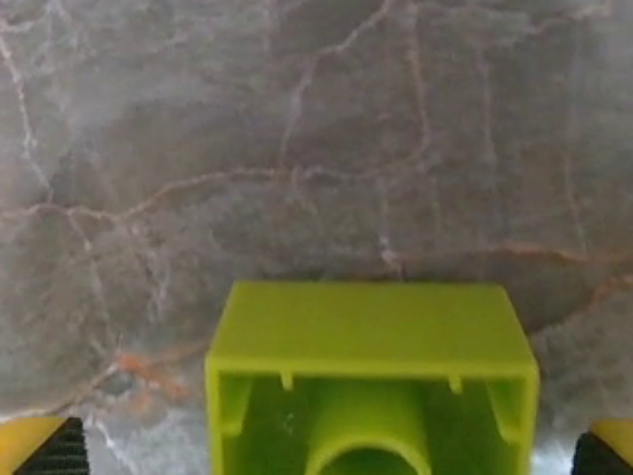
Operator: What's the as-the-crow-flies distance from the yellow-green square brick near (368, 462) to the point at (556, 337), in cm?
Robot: 2.9 cm
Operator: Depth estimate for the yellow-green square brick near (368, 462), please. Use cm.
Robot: 8.7 cm
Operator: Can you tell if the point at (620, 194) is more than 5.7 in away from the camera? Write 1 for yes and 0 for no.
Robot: 0
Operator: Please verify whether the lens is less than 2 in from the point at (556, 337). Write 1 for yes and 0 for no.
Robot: 0
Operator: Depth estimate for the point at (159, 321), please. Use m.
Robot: 0.100 m
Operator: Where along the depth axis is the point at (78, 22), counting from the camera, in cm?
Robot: 8.7 cm
